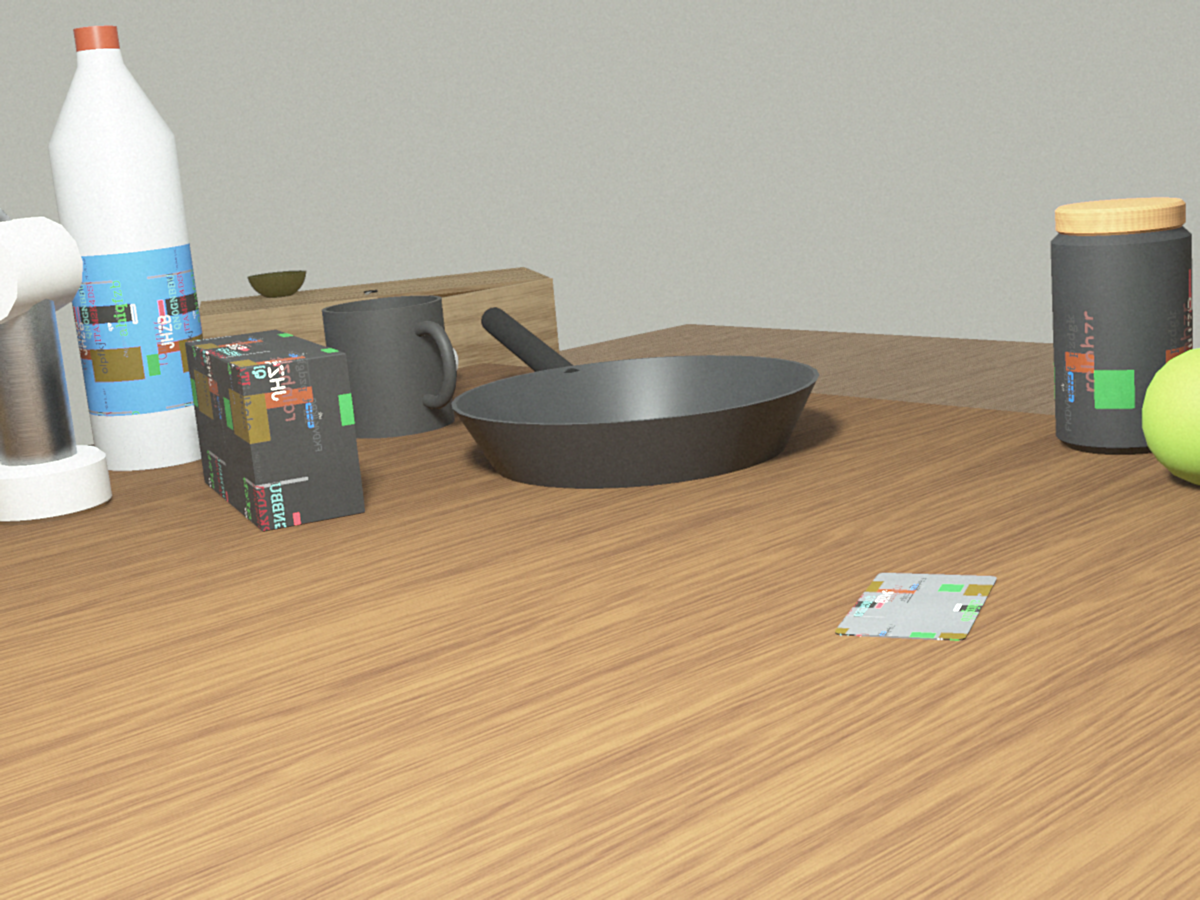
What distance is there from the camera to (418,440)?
1.152 metres

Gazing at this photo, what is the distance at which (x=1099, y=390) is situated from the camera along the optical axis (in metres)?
0.912

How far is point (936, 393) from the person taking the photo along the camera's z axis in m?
5.220

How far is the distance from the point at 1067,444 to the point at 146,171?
2.123 ft

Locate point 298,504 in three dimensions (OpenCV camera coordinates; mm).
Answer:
(-177, 32, 924)

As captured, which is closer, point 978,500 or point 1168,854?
point 1168,854

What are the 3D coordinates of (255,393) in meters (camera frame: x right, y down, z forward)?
(-0.197, -0.032, 0.903)

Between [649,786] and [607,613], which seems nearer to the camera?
[649,786]

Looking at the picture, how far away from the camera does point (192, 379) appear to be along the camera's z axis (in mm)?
1044

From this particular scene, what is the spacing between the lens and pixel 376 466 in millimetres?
1074

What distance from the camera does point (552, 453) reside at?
943mm

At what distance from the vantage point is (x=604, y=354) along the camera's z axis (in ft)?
22.095

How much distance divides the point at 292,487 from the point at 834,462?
0.326 metres

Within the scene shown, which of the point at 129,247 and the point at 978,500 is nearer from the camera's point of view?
the point at 978,500

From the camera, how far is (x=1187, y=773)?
19.61 inches

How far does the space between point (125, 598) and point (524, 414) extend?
1.205ft

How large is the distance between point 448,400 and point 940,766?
27.26 inches

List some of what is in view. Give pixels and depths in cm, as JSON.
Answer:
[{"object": "pan", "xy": [626, 399], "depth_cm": 113.6}, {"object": "box", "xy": [276, 427], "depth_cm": 91.1}]
